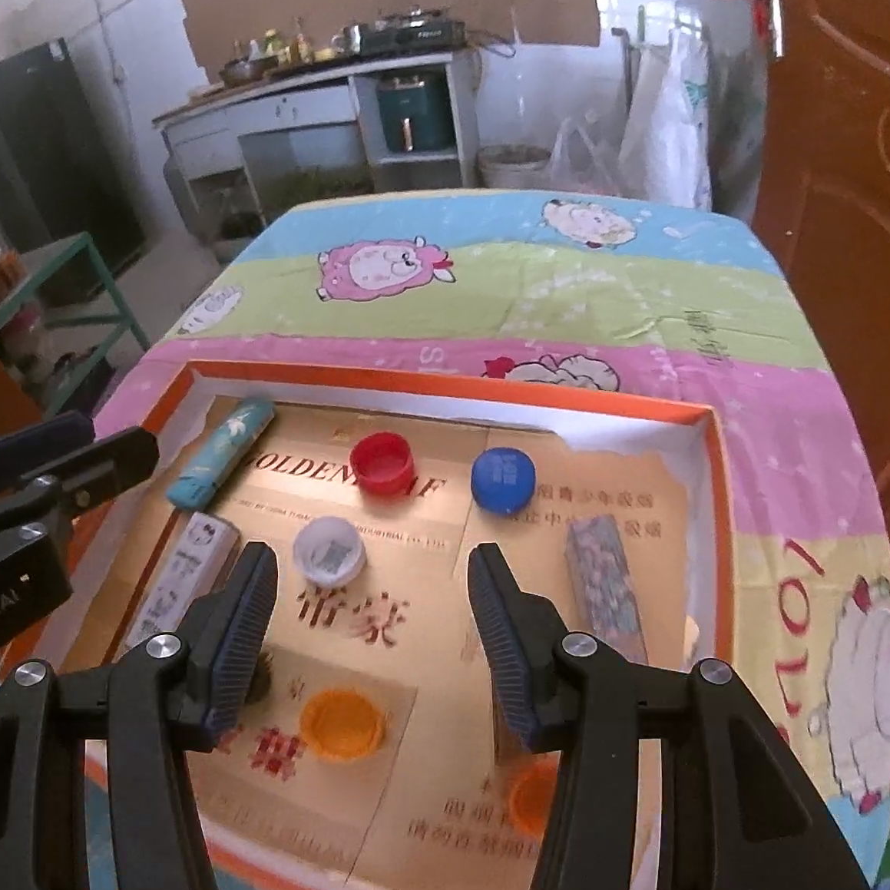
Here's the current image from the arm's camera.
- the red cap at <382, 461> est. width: 0.029 m.
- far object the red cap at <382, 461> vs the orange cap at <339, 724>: The red cap.
